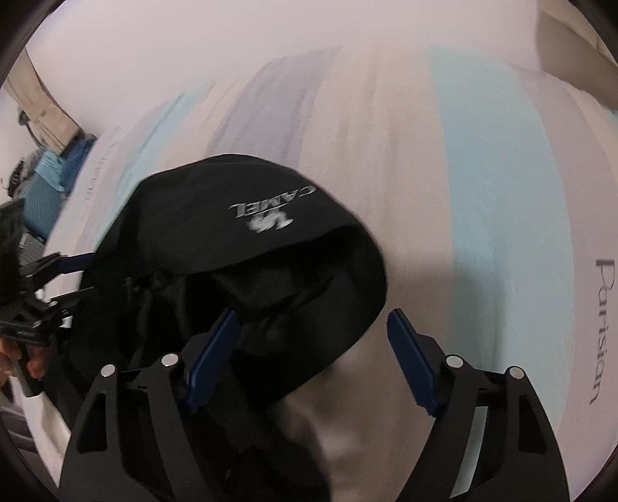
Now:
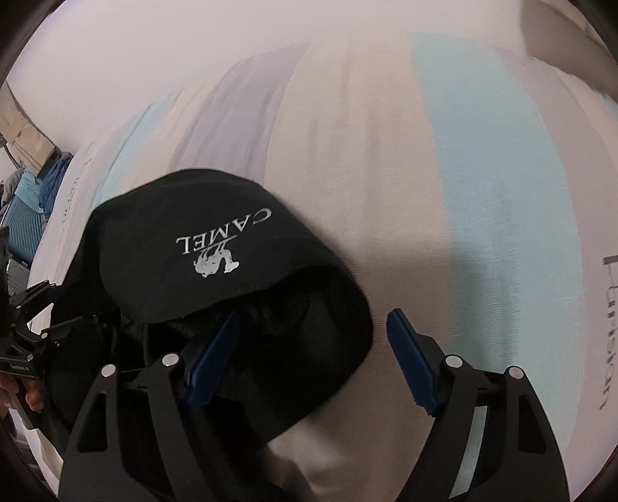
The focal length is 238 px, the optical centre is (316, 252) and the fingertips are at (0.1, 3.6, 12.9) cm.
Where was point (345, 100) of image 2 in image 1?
[371, 102]
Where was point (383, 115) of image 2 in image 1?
[403, 118]
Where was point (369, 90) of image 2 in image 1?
[392, 95]
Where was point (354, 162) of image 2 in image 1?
[377, 158]
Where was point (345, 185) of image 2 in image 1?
[369, 177]
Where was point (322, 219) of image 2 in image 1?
[349, 203]
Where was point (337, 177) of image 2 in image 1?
[362, 169]
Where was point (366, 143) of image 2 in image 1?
[387, 142]
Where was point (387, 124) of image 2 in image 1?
[406, 126]
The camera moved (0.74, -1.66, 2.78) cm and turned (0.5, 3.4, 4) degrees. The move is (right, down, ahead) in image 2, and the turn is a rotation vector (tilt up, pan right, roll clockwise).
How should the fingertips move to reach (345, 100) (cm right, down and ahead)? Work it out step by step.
In image 1: (371, 102)
Lens distortion: too large to triangulate
Estimated depth ≈ 18.9 cm
Right of the camera ≈ 2.7 cm
Down from the camera ≈ -14.3 cm
From the fingertips = (right, down, depth) − fingertips = (2.7, -14.3, 18.9) − (0.1, 3.6, 12.9) = (2.6, -17.9, 6.0) cm
Between the fingers? no
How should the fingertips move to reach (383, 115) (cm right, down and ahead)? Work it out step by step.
In image 1: (403, 118)
Lens distortion: too large to triangulate
Estimated depth ≈ 17.3 cm
Right of the camera ≈ 5.8 cm
Down from the camera ≈ -11.7 cm
From the fingertips = (right, down, depth) − fingertips = (5.8, -11.7, 17.3) − (0.1, 3.6, 12.9) = (5.7, -15.3, 4.4) cm
Between the fingers? no
